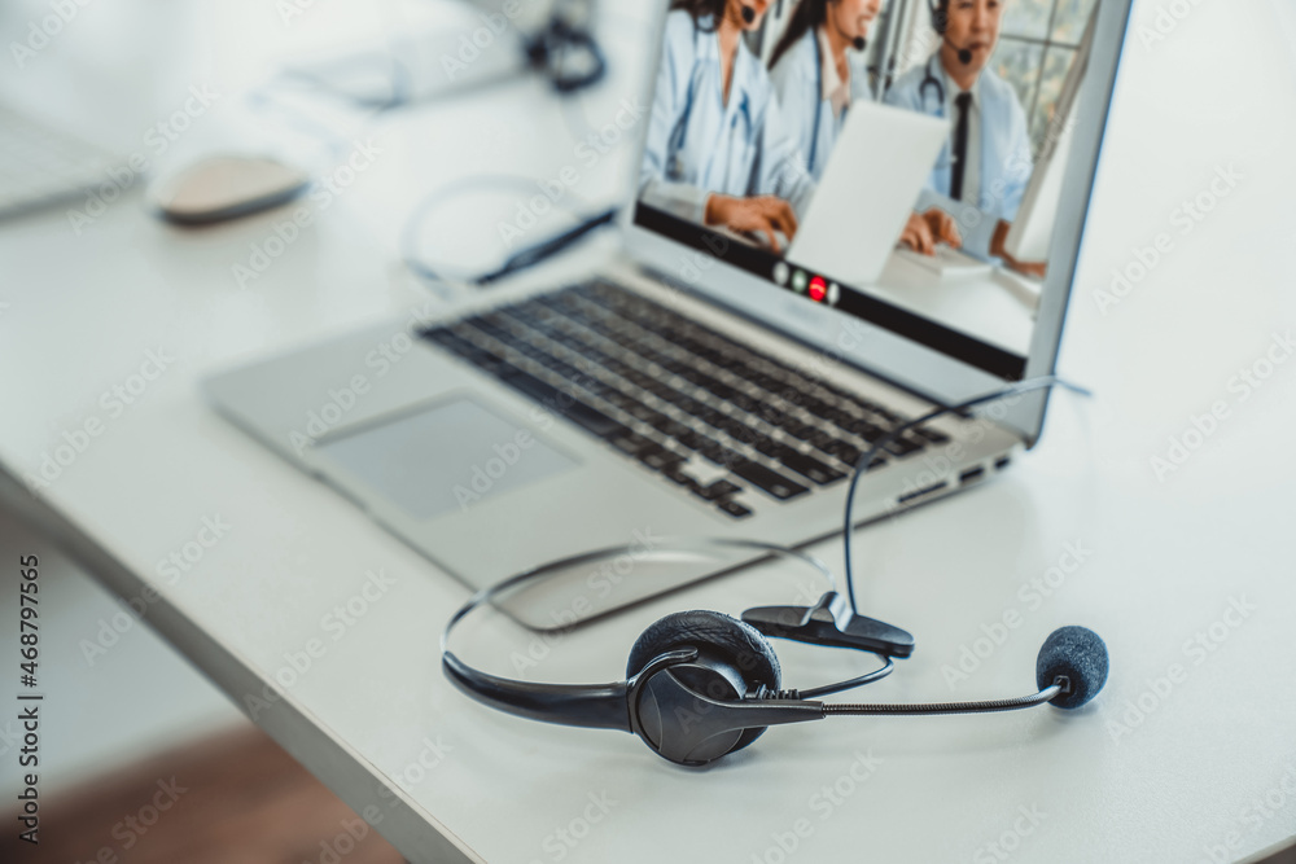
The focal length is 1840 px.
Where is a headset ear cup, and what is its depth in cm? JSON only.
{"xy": [714, 641], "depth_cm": 64.6}
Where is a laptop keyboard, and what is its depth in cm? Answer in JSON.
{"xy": [677, 394], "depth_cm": 84.1}
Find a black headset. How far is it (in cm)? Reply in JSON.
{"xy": [736, 657], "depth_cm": 64.8}
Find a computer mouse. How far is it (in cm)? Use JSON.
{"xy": [226, 189], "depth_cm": 105.9}
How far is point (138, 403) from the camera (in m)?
0.857
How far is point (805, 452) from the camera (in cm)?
79.4
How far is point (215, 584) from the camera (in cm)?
72.9
